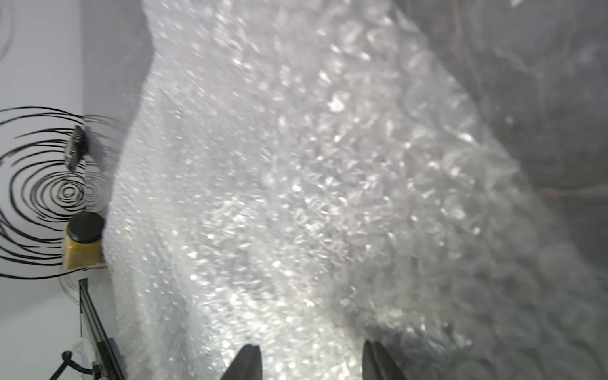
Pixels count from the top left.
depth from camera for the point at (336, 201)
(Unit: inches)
3.9 in.
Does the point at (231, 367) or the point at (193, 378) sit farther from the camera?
The point at (193, 378).
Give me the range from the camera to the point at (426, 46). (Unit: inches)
3.1 in.
